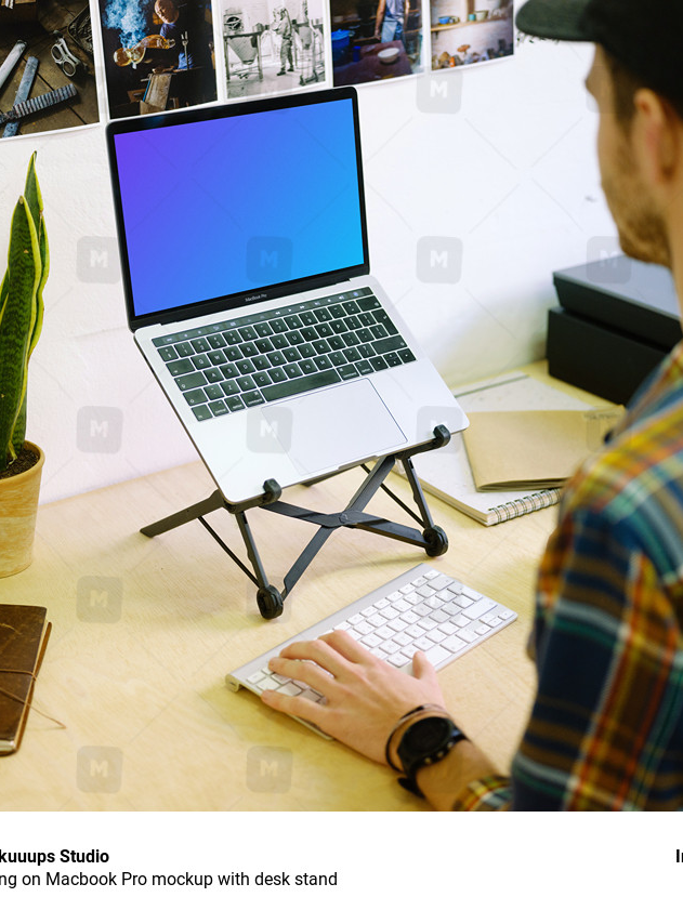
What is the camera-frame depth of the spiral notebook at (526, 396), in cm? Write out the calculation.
Edge pixels: (546, 380), (471, 517)
Physical size across the view ≈ 20.5 cm
Apparent size = √((546 − 471)² + (517 − 380)²) = 156 px
Focal length ≈ 1090 px
Distance = focal length × physical size / apparent size = 1090 × 20.5 / 156 = 143.2 cm
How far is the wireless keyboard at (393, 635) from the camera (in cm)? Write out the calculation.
Edge pixels: (227, 679), (516, 615)
Physical size across the view ≈ 30.4 cm
Apparent size = √((516 − 227)² + (679 − 615)²) = 296 px
Distance = focal length × physical size / apparent size = 1090 × 30.4 / 296 = 111.9 cm
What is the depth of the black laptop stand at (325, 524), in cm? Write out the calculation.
Edge pixels: (141, 530), (449, 440)
Physical size across the view ≈ 36.9 cm
Apparent size = √((449 − 141)² + (530 − 440)²) = 321 px
Distance = focal length × physical size / apparent size = 1090 × 36.9 / 321 = 125.3 cm
